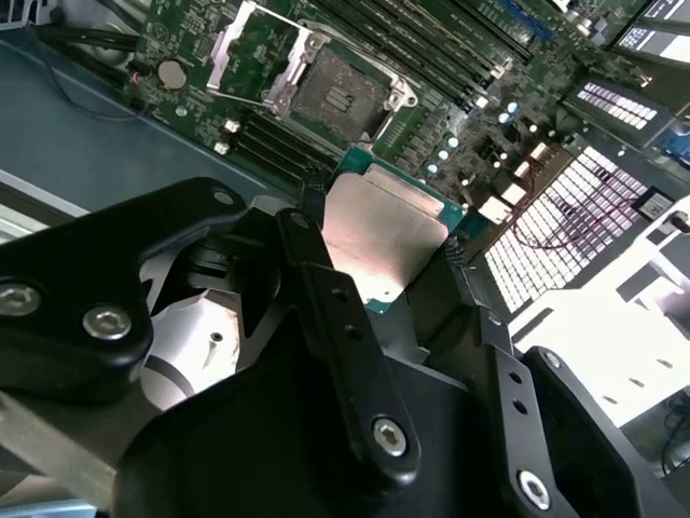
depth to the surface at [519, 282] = 29.1 centimeters
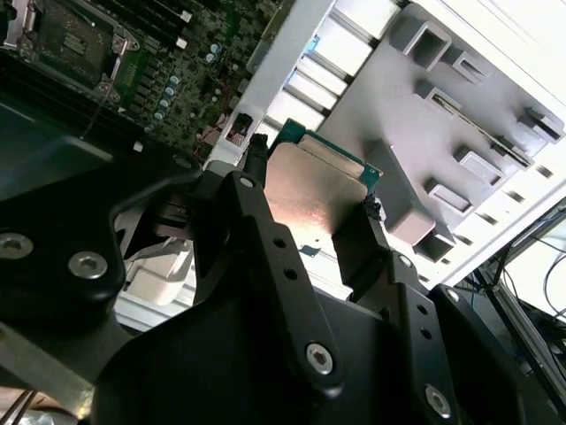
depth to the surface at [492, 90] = 34.5 centimeters
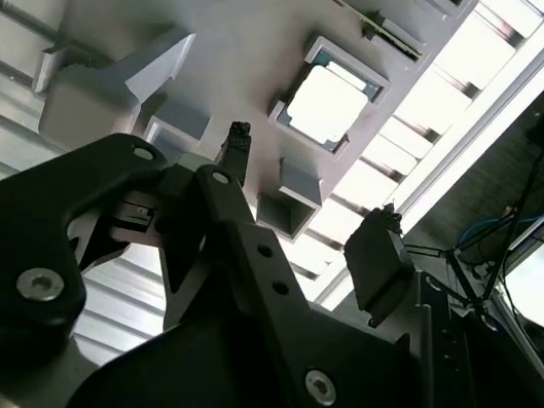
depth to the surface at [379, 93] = 26.6 centimeters
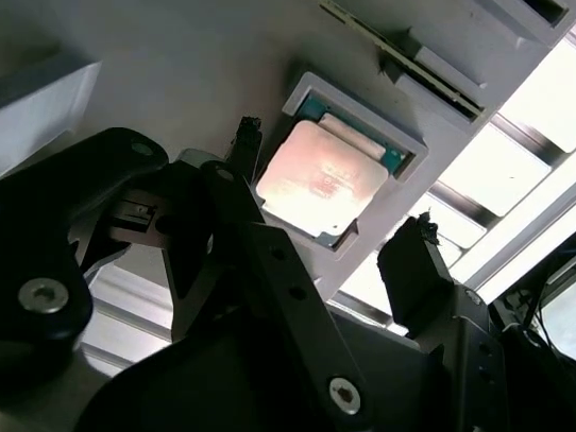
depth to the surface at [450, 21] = 14.8 centimeters
